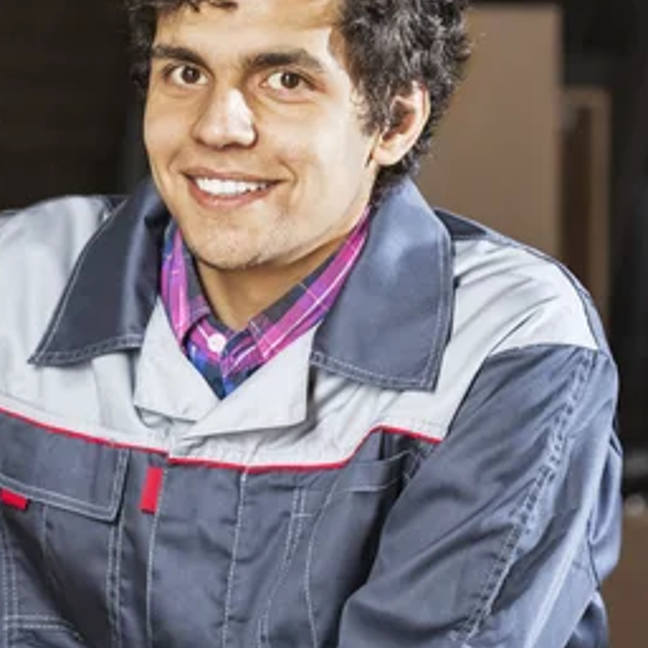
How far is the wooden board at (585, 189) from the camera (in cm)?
343.2
